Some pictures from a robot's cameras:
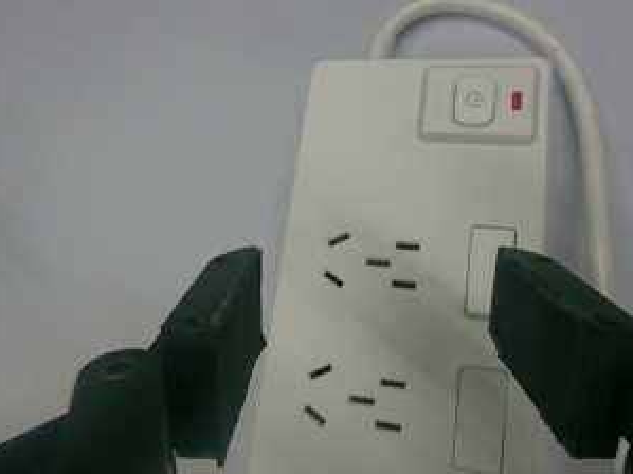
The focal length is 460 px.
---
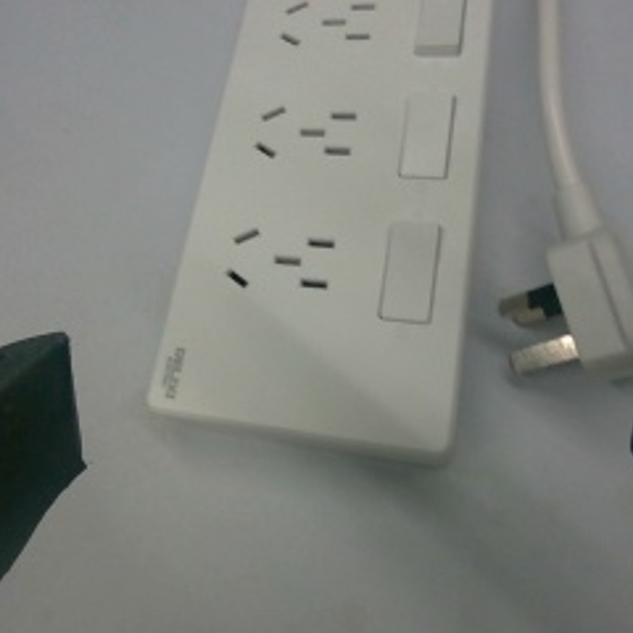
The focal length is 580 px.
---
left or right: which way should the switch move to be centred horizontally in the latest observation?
Left.
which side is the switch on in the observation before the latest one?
Right.
